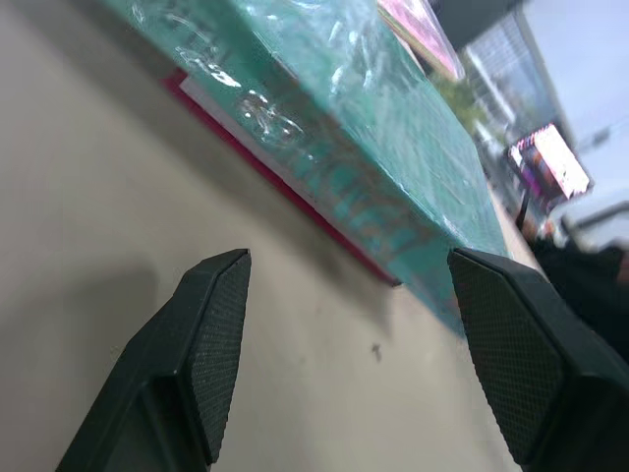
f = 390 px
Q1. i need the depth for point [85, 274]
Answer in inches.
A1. 3.7 in

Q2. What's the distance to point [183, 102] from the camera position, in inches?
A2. 6.0 in

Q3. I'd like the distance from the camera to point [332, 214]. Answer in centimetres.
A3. 15.4 cm

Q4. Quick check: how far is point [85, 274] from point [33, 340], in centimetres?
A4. 1.9 cm

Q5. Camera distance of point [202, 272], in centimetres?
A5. 8.4 cm

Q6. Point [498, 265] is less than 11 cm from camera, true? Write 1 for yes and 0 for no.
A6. 1

